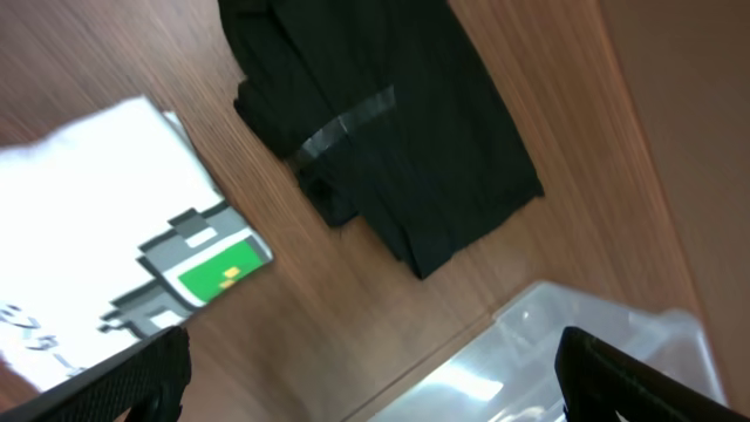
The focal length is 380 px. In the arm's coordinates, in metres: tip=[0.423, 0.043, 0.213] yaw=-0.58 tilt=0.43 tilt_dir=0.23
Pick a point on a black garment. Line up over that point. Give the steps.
Black garment: at (425, 170)
Spot straight below the gripper: (291, 213)
Offset right in the picture ≈ 0.096 m
Offset up in the picture ≈ 0.036 m
Picture right, in the arm's axes = (cos(yaw), sin(yaw)) = (cos(-0.58), sin(-0.58)) = (0.836, -0.548)
Picture up, in the arm's axes = (-sin(yaw), cos(yaw)) = (0.548, 0.836)
Move = offset right * picture right + offset up * picture up = 0.096 * (0.836, -0.548) + 0.036 * (0.548, 0.836) = (0.100, -0.023) m
Goal = tip + move = (0.423, 0.043) + (0.100, -0.023) = (0.523, 0.020) m
Distance to move = sqrt(0.100^2 + (-0.023)^2) = 0.103 m
Already lined up (within 0.02 m)? 0.103 >= 0.02, so no
